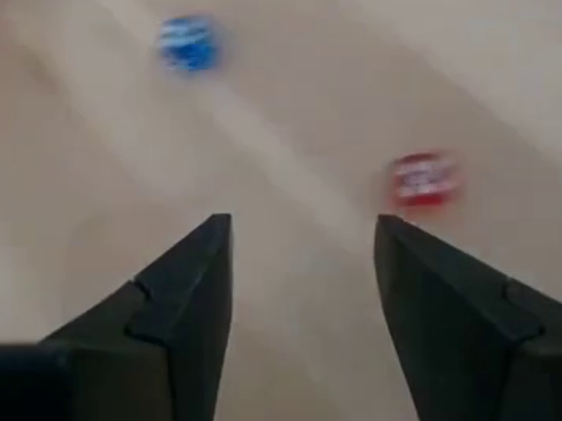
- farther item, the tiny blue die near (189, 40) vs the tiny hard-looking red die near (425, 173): The tiny blue die
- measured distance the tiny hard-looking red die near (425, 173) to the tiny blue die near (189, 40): 3.5 in
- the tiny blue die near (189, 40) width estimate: 0.8 in
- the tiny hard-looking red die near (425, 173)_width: 0.8 in
